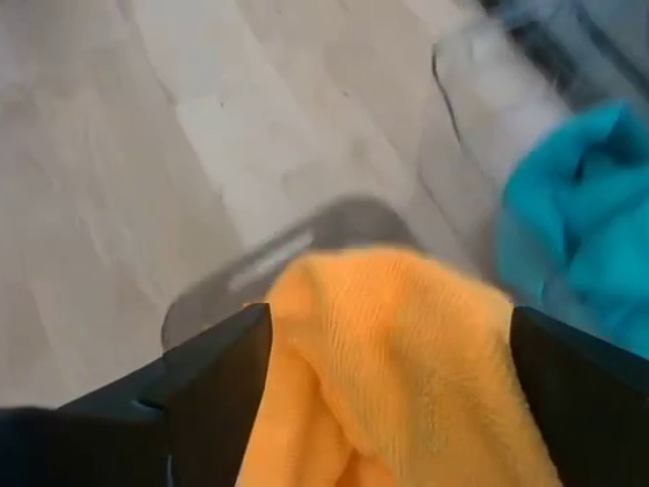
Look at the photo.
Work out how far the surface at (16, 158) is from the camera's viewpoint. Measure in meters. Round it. 0.34
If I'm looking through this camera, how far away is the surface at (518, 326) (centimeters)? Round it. 10
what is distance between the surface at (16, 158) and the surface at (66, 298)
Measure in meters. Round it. 0.12
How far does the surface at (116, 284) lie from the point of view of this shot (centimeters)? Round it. 31
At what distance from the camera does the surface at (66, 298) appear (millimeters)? 304
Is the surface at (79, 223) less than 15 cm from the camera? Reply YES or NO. NO
